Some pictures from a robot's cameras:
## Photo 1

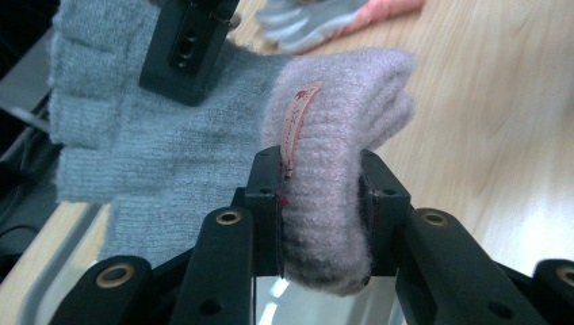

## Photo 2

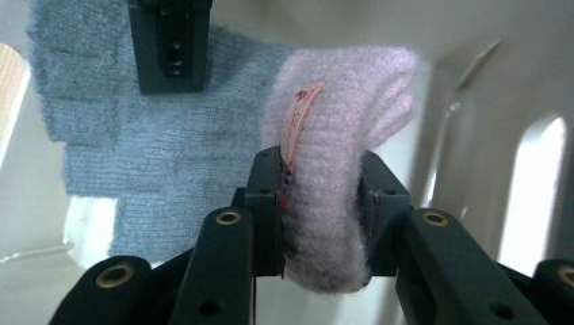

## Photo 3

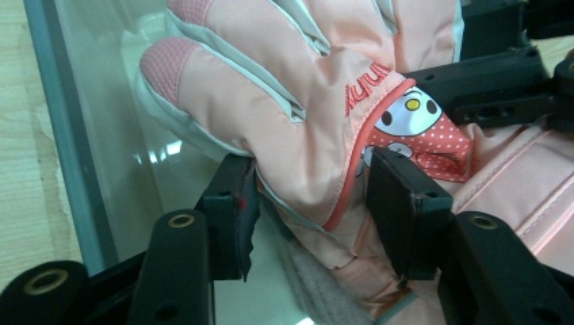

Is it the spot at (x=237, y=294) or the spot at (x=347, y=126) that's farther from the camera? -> spot at (x=237, y=294)
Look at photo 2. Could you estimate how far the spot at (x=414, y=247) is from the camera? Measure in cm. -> 6.6
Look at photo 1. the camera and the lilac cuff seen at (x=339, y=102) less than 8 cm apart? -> No.
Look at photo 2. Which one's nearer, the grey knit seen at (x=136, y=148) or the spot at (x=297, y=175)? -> spot at (x=297, y=175)
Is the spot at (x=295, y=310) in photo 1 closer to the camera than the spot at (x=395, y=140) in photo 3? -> No.
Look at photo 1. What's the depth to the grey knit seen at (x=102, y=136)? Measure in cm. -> 15.1
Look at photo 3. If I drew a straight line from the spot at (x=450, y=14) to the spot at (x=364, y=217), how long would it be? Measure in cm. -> 8.7
